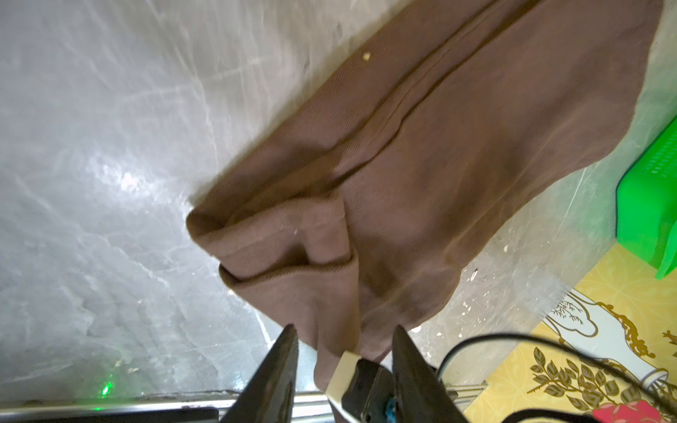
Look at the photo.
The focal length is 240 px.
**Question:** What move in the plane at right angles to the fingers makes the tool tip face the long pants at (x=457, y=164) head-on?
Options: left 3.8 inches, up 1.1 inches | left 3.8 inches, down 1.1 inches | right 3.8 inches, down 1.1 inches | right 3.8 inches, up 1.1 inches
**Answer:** right 3.8 inches, up 1.1 inches

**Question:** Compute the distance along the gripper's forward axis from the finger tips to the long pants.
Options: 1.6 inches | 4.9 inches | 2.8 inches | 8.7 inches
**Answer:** 4.9 inches

